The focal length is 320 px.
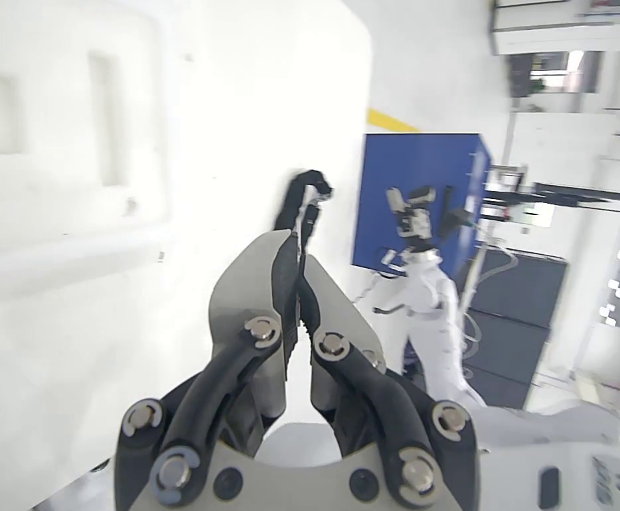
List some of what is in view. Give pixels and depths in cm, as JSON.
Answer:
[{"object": "tray", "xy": [27, 223], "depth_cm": 20.0}]

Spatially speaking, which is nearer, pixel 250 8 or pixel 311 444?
pixel 250 8

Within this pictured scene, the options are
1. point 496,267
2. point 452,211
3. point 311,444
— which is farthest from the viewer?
point 496,267

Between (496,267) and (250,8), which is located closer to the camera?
(250,8)

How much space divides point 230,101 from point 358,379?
0.382 meters

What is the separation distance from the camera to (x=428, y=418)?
7.3 cm

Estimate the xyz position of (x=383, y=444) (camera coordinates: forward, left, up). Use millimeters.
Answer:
(65, -15, -40)

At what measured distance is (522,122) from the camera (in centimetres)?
614.0

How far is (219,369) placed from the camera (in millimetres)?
80

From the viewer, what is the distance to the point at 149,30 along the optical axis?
0.241 metres

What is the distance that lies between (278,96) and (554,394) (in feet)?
23.638

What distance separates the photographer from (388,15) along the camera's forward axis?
2.098 metres

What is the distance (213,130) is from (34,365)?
29.0 cm

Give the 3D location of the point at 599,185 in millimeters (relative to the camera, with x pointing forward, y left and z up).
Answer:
(5686, -5294, 1284)

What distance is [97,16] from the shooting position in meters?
0.210

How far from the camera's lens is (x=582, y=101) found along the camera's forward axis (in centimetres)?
556.8

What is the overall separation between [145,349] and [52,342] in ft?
0.315

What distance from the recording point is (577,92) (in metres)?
5.558
